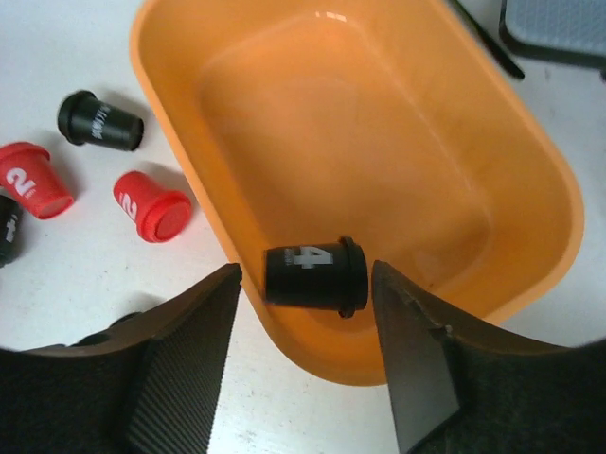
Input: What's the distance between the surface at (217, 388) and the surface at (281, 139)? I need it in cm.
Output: 17.2 centimetres
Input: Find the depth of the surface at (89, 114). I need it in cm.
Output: 23.0 centimetres
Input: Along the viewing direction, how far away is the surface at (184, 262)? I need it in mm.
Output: 237 millimetres
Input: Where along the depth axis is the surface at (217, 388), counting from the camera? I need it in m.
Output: 0.121 metres
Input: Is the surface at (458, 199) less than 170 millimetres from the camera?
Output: no
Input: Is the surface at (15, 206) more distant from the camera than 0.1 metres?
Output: yes
